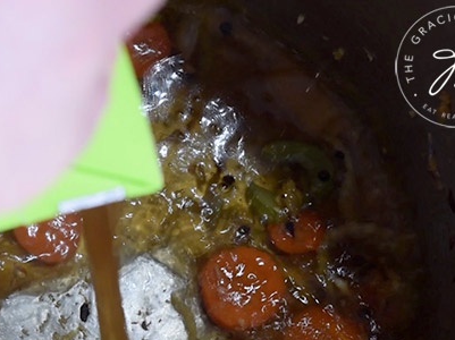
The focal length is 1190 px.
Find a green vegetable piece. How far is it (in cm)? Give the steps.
Position in the image: (304, 161)
Endpoints: (272, 142), (333, 183)
Span in the image = √((333 - 272)² + (183 - 142)²) = 73 px
Physical span ≈ 2.3 cm
Distance = focal length × physical span / span in the image = 1190 × 2.3 / 73 = 37.5 cm
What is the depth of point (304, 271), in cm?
36.9
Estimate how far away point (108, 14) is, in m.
0.22
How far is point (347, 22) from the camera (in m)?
0.36
